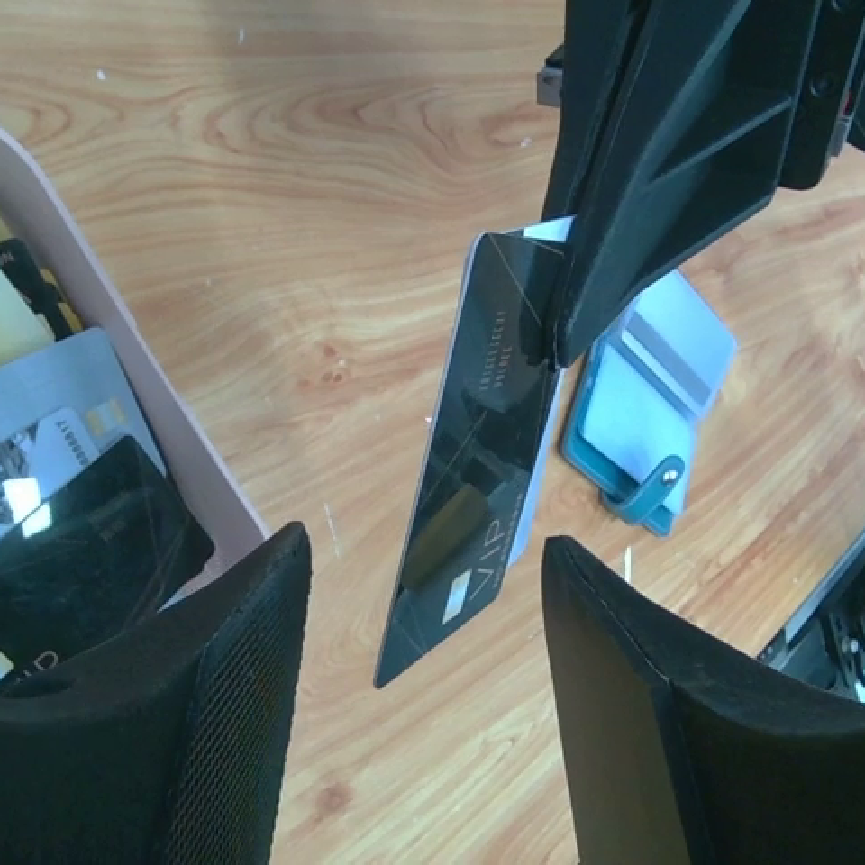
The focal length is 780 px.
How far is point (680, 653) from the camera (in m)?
0.086
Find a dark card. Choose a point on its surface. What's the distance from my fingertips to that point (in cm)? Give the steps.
Where the fingertips would meet: at (426, 537), depth ~ 14.9 cm
Dark card: at (498, 379), depth ~ 15.0 cm
Ahead = object depth - fingertip depth = 15.0 - 14.9 = 0.1 cm
Right of the fingertips ~ 1.4 cm
Down from the fingertips ~ -3.0 cm
Straight-line distance = sqrt(ahead**2 + right**2 + down**2) = sqrt(0.1**2 + 1.4**2 + (-3.0)**2) = 3.3 cm
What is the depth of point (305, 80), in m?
0.326
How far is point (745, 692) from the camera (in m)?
0.071
